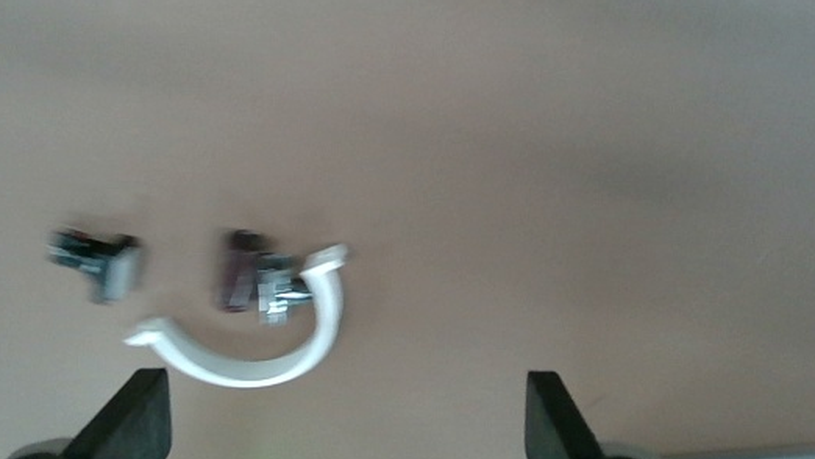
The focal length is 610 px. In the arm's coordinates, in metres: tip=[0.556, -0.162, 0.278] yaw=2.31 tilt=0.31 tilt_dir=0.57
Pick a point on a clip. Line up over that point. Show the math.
Clip: pixel (256, 373)
Going straight down, the gripper lands at: (392, 107)
Error right in the image ≈ -0.120 m
Error up in the image ≈ -0.237 m
Image right, in the arm's axes = (cos(yaw), sin(yaw)) = (cos(2.31), sin(2.31)) = (-0.674, 0.739)
Image up, in the arm's axes = (-sin(yaw), cos(yaw)) = (-0.739, -0.674)
Move = error right × image right + error up × image up = -0.120 × (-0.674, 0.739) + (-0.237) × (-0.739, -0.674) = (0.256, 0.071) m
New position = tip + move = (0.556, -0.162) + (0.256, 0.071) = (0.812, -0.091) m
Distance to move = √(0.256² + 0.071²) = 0.266 m
Lined up before moving (within 0.02 m)? 0.266 ≥ 0.02, so no
